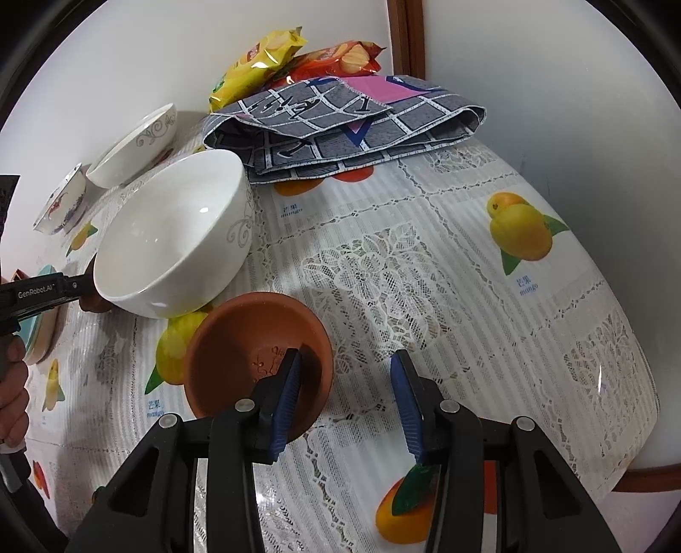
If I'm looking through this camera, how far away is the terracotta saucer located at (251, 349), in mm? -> The terracotta saucer located at (251, 349) sits 126 millimeters from the camera.
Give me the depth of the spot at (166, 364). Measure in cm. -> The estimated depth of the spot at (166, 364) from the camera is 13.6 centimeters.
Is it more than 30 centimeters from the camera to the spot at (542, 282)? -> No.
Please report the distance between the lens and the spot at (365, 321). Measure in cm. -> The camera sees the spot at (365, 321) at a depth of 13.7 centimeters.
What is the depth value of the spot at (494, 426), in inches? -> The distance from the camera to the spot at (494, 426) is 2.6 inches.
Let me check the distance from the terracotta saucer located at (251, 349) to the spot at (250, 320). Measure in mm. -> Between the terracotta saucer located at (251, 349) and the spot at (250, 320), the distance is 16 millimeters.
